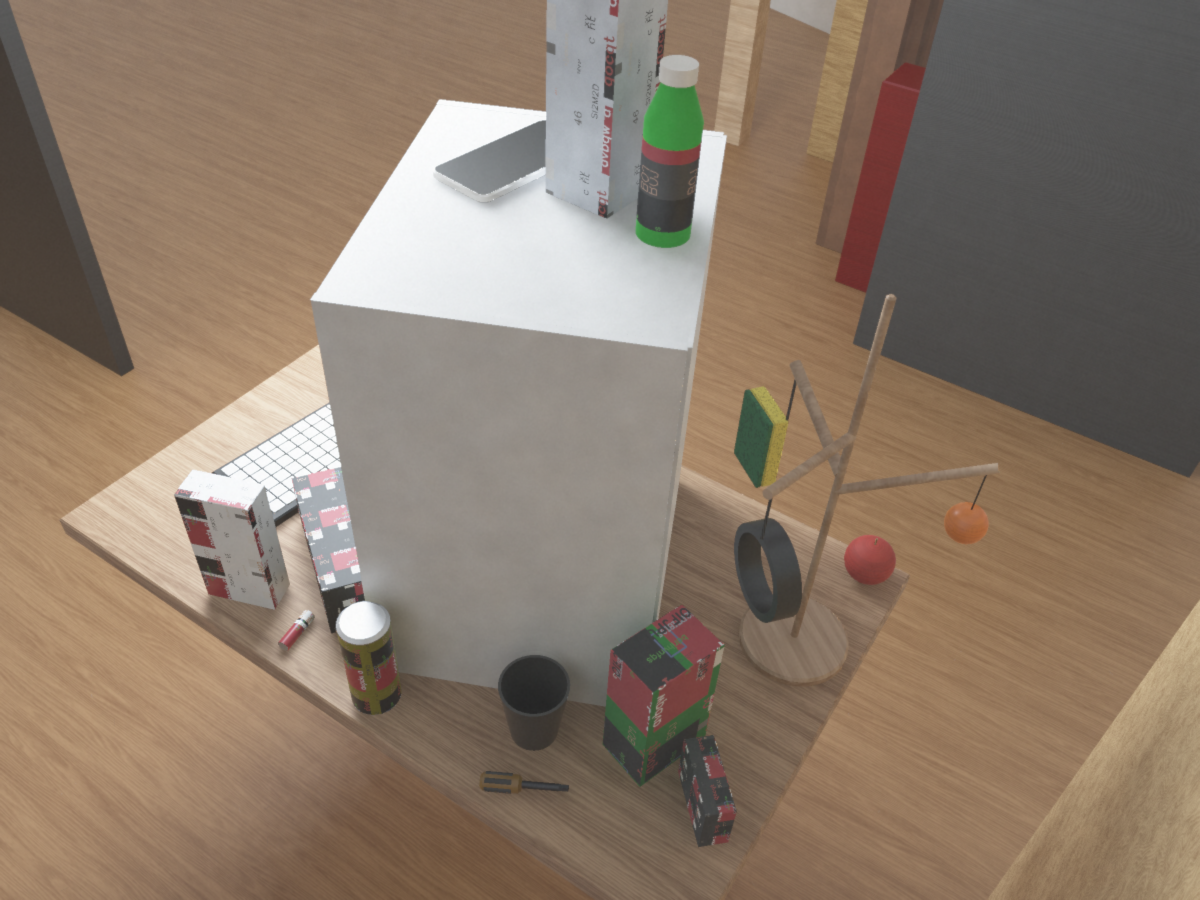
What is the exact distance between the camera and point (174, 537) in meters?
1.262

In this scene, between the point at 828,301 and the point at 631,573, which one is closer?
the point at 631,573

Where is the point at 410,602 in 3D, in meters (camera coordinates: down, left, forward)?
(0.155, 0.193, 1.044)

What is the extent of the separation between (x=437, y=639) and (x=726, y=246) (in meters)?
2.157

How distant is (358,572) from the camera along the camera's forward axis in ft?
3.733

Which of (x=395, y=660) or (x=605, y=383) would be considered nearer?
(x=605, y=383)

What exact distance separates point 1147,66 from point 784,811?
1.538m

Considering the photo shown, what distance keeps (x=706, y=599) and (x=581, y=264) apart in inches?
20.56

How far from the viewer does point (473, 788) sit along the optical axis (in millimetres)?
1038

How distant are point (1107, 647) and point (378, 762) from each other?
1.403 meters

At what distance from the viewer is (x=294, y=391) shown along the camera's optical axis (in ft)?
4.825

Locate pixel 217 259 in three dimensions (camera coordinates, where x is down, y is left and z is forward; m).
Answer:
(-0.529, 1.061, 2.846)

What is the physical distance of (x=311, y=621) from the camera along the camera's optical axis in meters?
1.173

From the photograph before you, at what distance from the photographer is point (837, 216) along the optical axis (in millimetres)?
2943

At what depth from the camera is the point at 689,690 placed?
983 millimetres

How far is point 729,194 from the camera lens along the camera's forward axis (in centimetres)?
323.3

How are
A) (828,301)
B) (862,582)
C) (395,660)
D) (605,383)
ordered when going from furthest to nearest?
(828,301) > (862,582) > (395,660) > (605,383)
